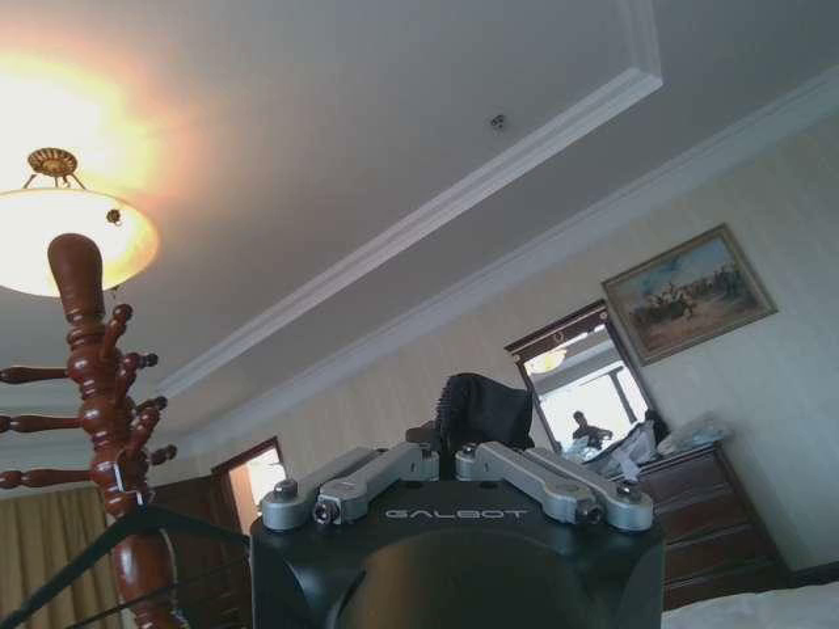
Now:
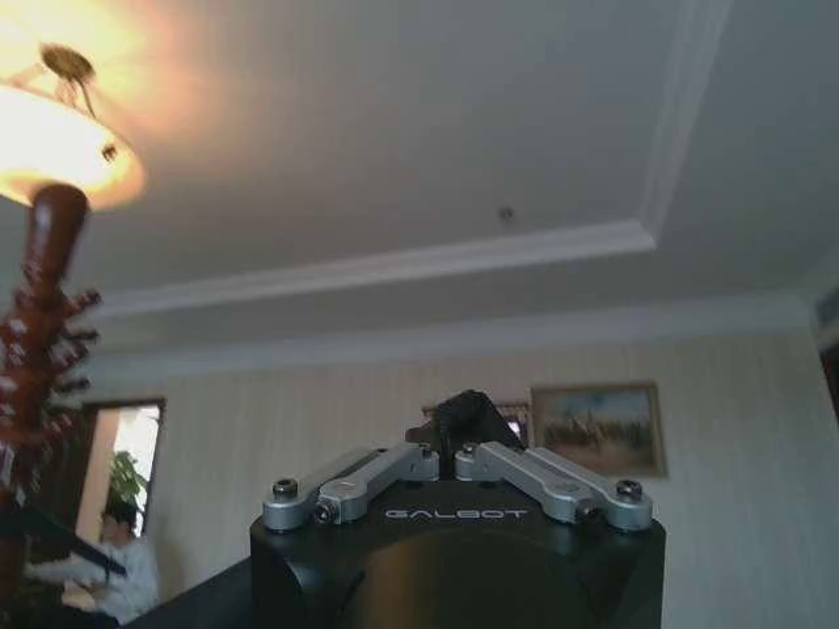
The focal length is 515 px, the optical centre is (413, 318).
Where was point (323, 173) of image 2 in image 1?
[311, 162]
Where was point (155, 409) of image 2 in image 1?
[272, 450]
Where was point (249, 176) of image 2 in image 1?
[249, 195]
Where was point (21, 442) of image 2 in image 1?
[121, 453]
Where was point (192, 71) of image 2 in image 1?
[153, 118]
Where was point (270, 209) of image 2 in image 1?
[282, 219]
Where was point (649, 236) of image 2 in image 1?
[652, 76]
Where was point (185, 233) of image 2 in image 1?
[222, 277]
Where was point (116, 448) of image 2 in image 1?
[256, 499]
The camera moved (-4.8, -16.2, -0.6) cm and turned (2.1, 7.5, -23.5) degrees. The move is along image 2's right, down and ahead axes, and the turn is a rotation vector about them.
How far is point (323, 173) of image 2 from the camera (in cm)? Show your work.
Match in image 1: (311, 162)
Lens distortion: small
Without the rotation = (311, 162) rotated by (-2.1, -7.5, 23.5) degrees = (311, 136)
Disparity in y = 136 - 173 = -37 px
Pixels from centre = 136 - 318 = -182 px
Depth = (focal length * move down - pixels from centre * move ahead) / disparity = (515 * (-16.2) - (-182) * (-0.6)) / (-37) = (-8343 - 109.2) / (-37) = -8452.2 / (-37) = 228.4 cm
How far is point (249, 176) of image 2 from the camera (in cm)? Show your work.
Match in image 1: (249, 195)
Lens distortion: small
Without the rotation = (249, 195) rotated by (-2.1, -7.5, 23.5) degrees = (238, 139)
Disparity in y = 139 - 176 = -37 px
Pixels from centre = 139 - 318 = -179 px
Depth = (focal length * move down - pixels from centre * move ahead) / disparity = (515 * (-16.2) - (-179) * (-0.6)) / (-37) = (-8343 - 107.4) / (-37) = -8450.4 / (-37) = 228.4 cm
